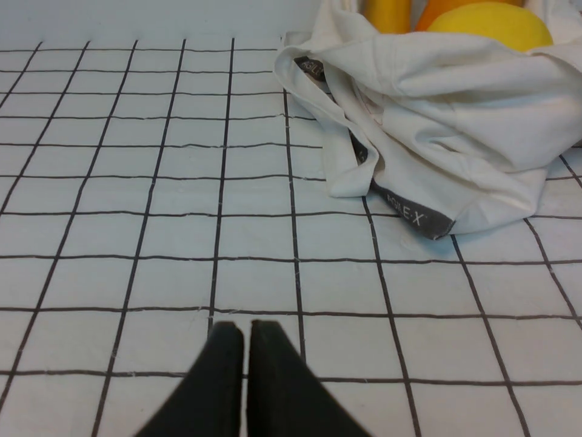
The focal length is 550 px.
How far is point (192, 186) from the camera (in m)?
0.368
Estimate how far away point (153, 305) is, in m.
0.291
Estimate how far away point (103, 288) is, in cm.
30.0
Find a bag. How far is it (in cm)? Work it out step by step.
Pixel: (452, 114)
Edges: (447, 33), (447, 233)
Span in the image = 233 − 33 = 200 px
Real span ≈ 11.7 cm
Depth = focal length × real span ÷ span in the image = 550 × 11.7 ÷ 200 = 32.2 cm
